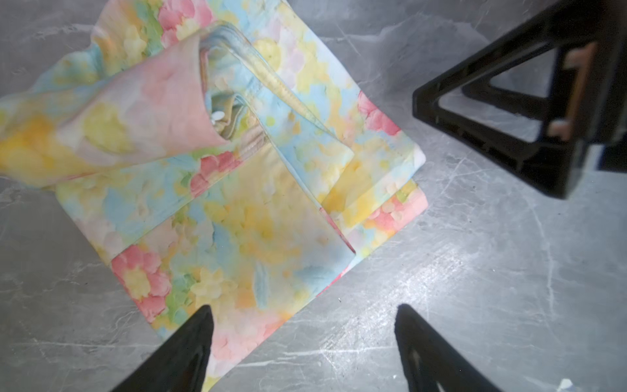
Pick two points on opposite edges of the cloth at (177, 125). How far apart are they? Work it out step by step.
Actual span ≈ 24.7 cm
Endpoints: (92, 32), (326, 286)
Span in pixels = sqrt((326 - 92)^2 + (286 - 32)^2) = 345 px
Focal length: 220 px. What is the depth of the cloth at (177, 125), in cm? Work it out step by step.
Distance = focal length * actual span / span in pixels = 220 * 24.7 / 345 = 15.8 cm
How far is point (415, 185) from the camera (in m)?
0.163
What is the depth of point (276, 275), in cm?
15.0
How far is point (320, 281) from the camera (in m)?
0.146
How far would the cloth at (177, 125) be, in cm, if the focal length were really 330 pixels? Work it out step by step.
Distance = focal length * actual span / span in pixels = 330 * 24.7 / 345 = 23.6 cm
